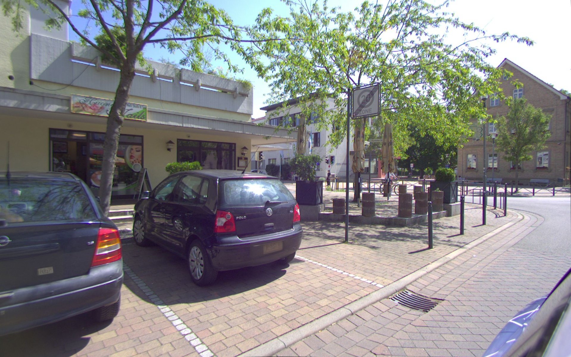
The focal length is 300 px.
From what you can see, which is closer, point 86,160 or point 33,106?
point 33,106

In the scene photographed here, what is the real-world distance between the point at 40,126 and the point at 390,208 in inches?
458

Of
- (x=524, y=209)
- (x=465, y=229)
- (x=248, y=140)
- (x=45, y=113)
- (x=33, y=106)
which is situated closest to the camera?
(x=465, y=229)

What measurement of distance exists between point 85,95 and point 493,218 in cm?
1403

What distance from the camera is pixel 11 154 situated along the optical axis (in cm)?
913

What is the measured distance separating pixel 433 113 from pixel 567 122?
116ft

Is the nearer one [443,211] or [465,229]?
[465,229]

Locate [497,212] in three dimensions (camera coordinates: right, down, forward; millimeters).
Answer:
(7553, 1246, 10313)

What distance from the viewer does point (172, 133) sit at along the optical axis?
40.6 feet

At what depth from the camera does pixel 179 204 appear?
435cm

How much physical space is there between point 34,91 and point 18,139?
2.43 m

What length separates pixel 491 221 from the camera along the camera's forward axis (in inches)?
337

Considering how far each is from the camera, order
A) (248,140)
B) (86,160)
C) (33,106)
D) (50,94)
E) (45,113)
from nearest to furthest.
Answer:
1. (33,106)
2. (45,113)
3. (50,94)
4. (248,140)
5. (86,160)

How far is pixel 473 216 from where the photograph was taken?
30.8 ft

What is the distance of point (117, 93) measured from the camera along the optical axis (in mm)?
5987

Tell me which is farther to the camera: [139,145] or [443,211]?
[139,145]

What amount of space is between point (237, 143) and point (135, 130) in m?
4.58

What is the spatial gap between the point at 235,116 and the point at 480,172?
3880 cm

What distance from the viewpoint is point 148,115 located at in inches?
383

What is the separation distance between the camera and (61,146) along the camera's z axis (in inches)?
632

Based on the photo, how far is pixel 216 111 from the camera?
1365 centimetres

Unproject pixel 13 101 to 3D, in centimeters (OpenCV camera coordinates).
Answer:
(-690, -183, 760)

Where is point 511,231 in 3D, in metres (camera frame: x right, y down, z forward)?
(5.82, 1.36, 7.48)
